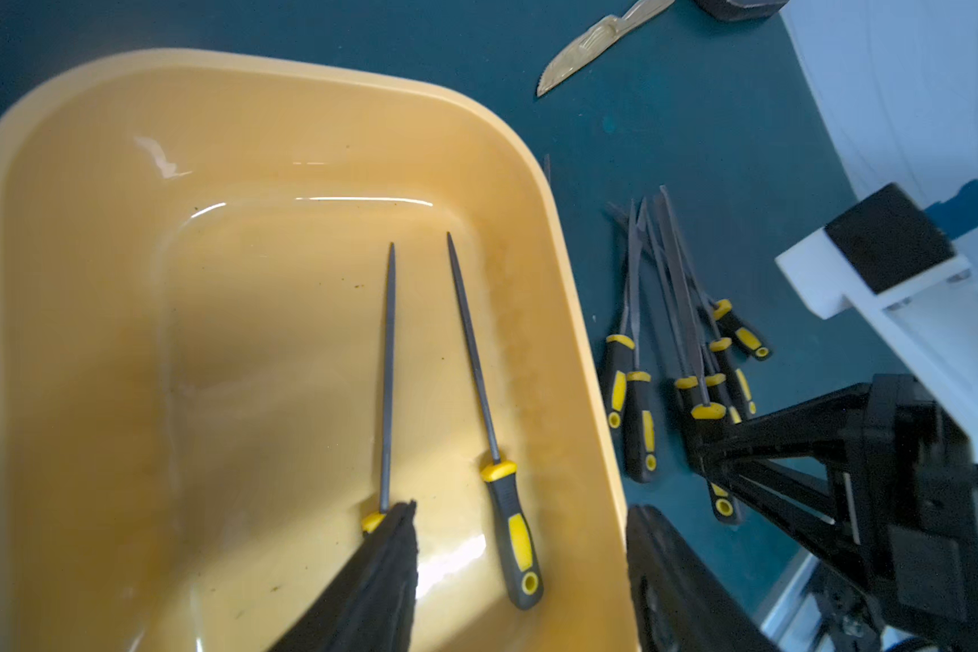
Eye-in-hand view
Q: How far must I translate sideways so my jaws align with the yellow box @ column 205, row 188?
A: left 131 mm
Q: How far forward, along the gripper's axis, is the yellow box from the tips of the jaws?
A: 97 mm
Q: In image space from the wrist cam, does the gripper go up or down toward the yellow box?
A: up
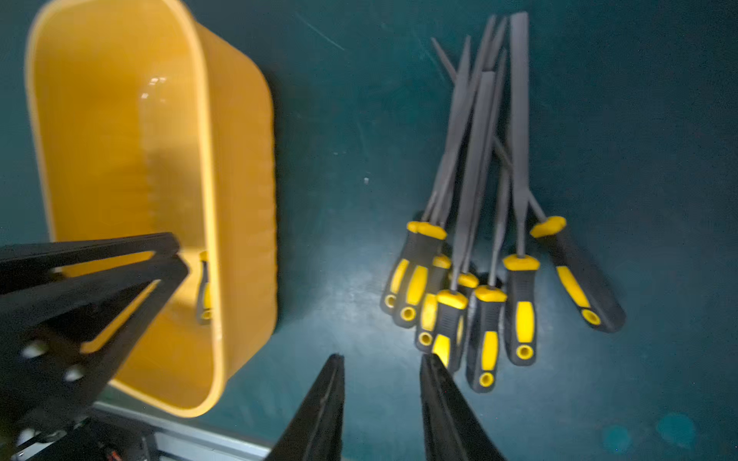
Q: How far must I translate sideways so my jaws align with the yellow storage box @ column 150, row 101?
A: left 203 mm
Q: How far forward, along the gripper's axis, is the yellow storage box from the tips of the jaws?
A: 195 mm
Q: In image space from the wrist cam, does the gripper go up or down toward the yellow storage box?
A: up
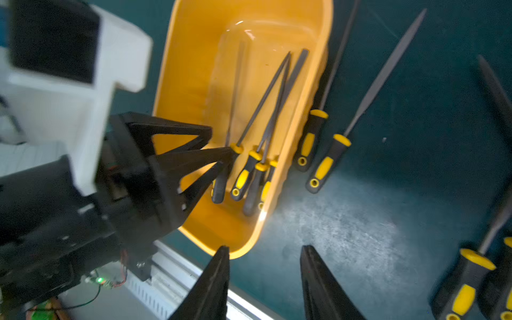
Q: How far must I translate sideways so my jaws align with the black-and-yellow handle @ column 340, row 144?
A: right 82 mm
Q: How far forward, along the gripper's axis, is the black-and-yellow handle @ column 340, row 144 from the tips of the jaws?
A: 102 mm
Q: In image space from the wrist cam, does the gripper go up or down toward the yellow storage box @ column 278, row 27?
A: up
